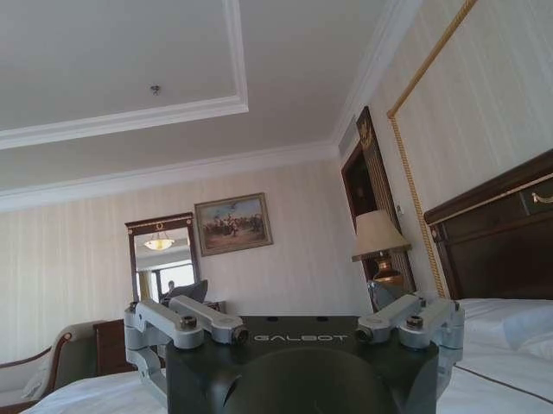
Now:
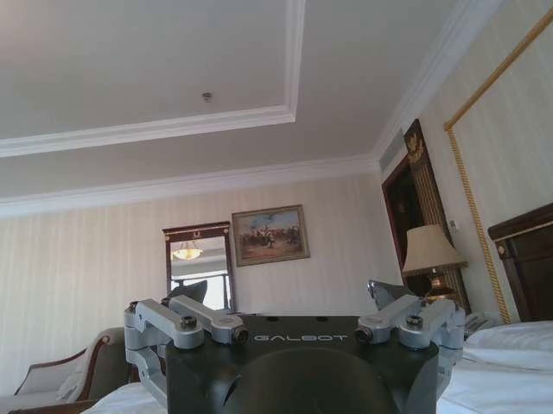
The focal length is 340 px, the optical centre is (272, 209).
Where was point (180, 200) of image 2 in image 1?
[142, 193]
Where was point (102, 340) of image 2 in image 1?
[64, 337]
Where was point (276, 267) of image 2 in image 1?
[240, 255]
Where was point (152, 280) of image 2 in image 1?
[117, 274]
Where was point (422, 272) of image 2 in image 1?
[370, 256]
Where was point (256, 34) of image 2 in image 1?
[195, 27]
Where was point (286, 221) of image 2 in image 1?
[249, 209]
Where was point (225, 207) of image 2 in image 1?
[188, 198]
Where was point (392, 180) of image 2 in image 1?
[350, 165]
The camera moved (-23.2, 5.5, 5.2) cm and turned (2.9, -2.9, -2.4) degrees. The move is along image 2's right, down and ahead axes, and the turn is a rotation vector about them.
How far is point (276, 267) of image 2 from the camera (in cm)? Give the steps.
Match in image 1: (240, 255)
Lens distortion: small
Corrected for the turn = (240, 255) rotated by (-2.9, 2.9, 2.4) degrees = (255, 271)
Shift in x = 255 - 276 = -21 px
Pixels from centre = 255 - 272 = -17 px
Depth = (focal length · move right - pixels from centre · move ahead) / shift = (340 · (-23.2) - (-17) · 5.2) / (-21) = (-7888 - (-88.4)) / (-21) = -7799.6 / (-21) = 371.4 cm
